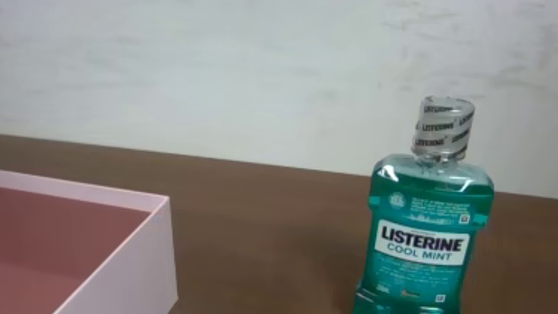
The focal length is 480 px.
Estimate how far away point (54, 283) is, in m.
0.401
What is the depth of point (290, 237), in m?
0.488
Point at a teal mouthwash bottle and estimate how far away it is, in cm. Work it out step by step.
Location: (433, 191)
Endpoints: (370, 207), (478, 229)
Span in the image = sqrt((478 - 370)^2 + (229 - 207)^2) = 110 px
Physical span: about 7.0 cm
Depth = focal length * physical span / span in the image = 480 * 7.0 / 110 = 30.5 cm
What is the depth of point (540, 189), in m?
0.590
